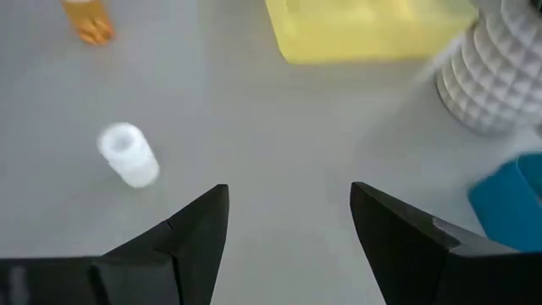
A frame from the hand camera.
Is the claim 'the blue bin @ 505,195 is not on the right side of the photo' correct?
no
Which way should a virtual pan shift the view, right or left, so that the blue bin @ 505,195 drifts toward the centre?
right
